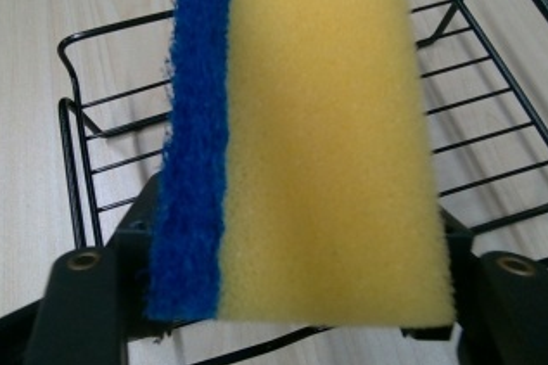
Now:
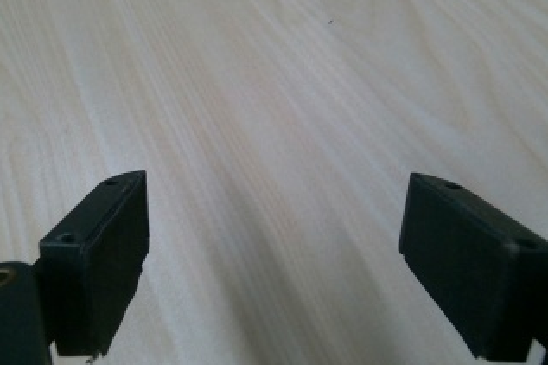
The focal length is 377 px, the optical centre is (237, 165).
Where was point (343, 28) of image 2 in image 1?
out of view
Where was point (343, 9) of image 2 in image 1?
out of view
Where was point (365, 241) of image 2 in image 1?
out of view
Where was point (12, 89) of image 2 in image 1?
out of view
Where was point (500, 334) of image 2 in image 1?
on the gripper
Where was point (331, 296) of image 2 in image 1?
out of view
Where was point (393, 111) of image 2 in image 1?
out of view
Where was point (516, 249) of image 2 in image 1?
on the gripper
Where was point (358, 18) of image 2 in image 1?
out of view
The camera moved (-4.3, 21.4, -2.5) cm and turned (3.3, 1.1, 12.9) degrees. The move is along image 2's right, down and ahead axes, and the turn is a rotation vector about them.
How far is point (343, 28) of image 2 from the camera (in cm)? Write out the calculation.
Match in image 1: out of view, so can't triangulate
Estimated depth ≈ 16.6 cm
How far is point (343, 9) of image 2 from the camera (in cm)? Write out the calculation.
Match in image 1: out of view, so can't triangulate
Estimated depth ≈ 17.0 cm
